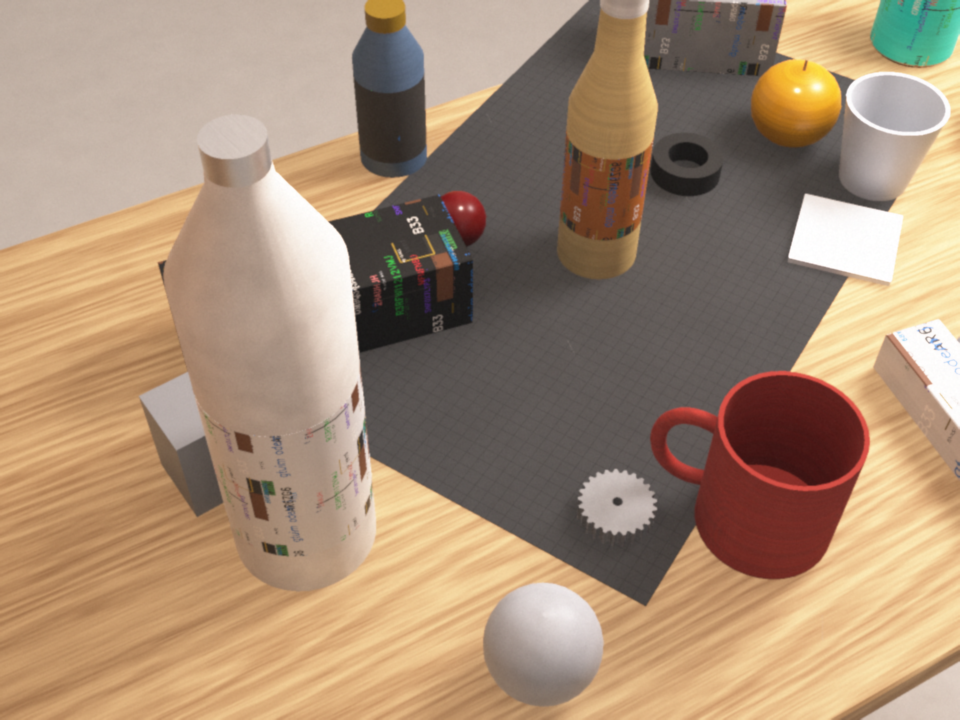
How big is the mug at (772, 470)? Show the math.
True size ≈ 11.9 cm
Edge pixels: (695, 515), (864, 418)
Size in the image = √((864 − 695)² + (515 − 418)²) = 195 px
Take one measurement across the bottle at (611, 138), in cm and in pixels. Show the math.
True size ≈ 5.8 cm
Edge pixels: (566, 135), (652, 142)
Size in the image = √((652 − 566)² + (142 − 135)²) = 86 px
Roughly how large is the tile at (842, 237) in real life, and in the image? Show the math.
True size ≈ 7.5 cm
Edge pixels: (796, 227), (895, 250)
Size in the image = √((895 − 796)² + (250 − 227)²) = 102 px
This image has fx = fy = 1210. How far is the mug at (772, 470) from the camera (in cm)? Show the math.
Distance from the camera = focal length × true size / size in the image = 1210 × 11.9 / 195 = 73.8 cm
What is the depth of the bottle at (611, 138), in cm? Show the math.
Distance from the camera = focal length × true size / size in the image = 1210 × 5.8 / 86 = 81.6 cm
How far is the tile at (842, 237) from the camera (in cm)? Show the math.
Distance from the camera = focal length × true size / size in the image = 1210 × 7.5 / 102 = 89.0 cm
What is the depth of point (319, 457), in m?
0.634
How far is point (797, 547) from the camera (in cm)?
70.7
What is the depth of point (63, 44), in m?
2.446
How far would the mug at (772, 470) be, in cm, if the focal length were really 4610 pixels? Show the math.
Distance from the camera = focal length × true size / size in the image = 4610 × 11.9 / 195 = 281.3 cm
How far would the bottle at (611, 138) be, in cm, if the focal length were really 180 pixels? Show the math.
Distance from the camera = focal length × true size / size in the image = 180 × 5.8 / 86 = 12.1 cm
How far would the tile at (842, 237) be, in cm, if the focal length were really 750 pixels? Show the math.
Distance from the camera = focal length × true size / size in the image = 750 × 7.5 / 102 = 55.1 cm
